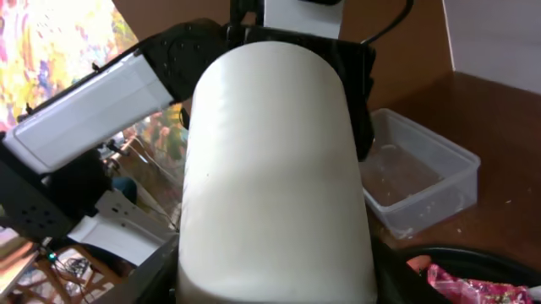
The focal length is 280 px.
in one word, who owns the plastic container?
can't tell
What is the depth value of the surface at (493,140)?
23.2 in
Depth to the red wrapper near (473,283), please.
14.9 in
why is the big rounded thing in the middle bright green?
it isn't bright green, the big rounded thing in the middle is off-white.
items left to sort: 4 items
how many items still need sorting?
4 items
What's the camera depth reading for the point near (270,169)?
3.0 in
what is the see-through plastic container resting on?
the see-through plastic container is on the brown table.
